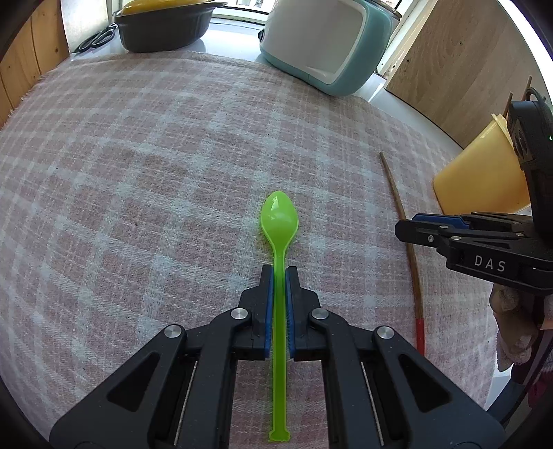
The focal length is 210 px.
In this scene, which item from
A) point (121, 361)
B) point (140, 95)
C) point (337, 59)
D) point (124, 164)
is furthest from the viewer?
point (337, 59)

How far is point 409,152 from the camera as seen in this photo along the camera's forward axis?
24.1cm

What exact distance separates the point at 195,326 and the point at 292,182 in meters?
0.122

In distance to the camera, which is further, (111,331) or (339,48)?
(339,48)

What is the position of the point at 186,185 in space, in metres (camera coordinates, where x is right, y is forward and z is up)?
(-0.064, 0.138, 0.023)

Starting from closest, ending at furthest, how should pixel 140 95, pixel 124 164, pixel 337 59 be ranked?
1. pixel 124 164
2. pixel 140 95
3. pixel 337 59

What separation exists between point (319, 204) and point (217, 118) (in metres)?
0.116

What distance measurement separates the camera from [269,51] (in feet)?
0.716

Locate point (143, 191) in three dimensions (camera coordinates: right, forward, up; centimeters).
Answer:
(-9.3, 12.7, 1.9)

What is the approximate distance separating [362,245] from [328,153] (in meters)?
0.088

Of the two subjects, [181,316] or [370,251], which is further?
[370,251]

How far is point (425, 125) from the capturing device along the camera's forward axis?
0.325 meters

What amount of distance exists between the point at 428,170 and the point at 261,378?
308 millimetres

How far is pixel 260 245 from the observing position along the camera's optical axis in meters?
0.136

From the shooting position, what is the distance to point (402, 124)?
10.67 inches

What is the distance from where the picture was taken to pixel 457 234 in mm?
98

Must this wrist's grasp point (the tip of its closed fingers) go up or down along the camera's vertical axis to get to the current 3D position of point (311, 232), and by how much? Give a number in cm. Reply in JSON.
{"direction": "up", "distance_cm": 2.5}

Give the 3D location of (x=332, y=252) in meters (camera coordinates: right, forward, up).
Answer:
(0.039, 0.148, -0.025)

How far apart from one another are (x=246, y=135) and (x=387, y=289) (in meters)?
0.172

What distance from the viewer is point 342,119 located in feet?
0.721

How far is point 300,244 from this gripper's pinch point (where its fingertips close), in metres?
0.027

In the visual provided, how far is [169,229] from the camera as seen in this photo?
0.124 m

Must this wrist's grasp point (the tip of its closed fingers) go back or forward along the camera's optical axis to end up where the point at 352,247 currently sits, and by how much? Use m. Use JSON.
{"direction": "forward", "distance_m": 0.024}

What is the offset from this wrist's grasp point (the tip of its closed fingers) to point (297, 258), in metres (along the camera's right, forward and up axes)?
(0.014, 0.009, 0.008)

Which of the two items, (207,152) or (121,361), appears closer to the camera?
(121,361)

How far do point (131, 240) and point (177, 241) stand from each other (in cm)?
3.2

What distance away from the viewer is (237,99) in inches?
7.37
